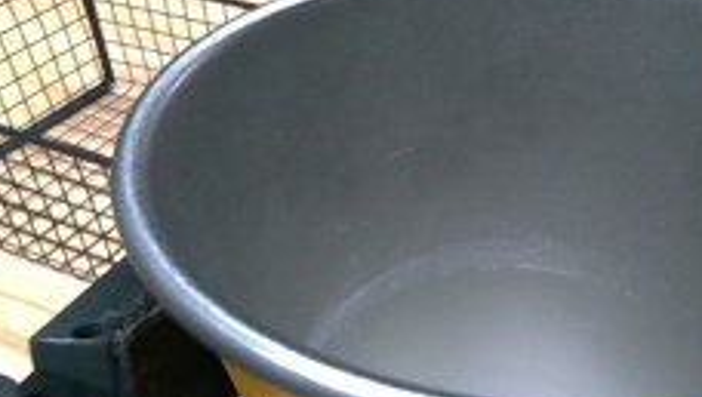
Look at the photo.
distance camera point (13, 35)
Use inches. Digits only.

20.1

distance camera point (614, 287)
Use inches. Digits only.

4.5

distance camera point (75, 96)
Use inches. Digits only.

17.2

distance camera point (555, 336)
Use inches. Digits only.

4.5

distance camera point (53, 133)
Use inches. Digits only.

15.9

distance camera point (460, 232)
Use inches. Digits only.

4.8

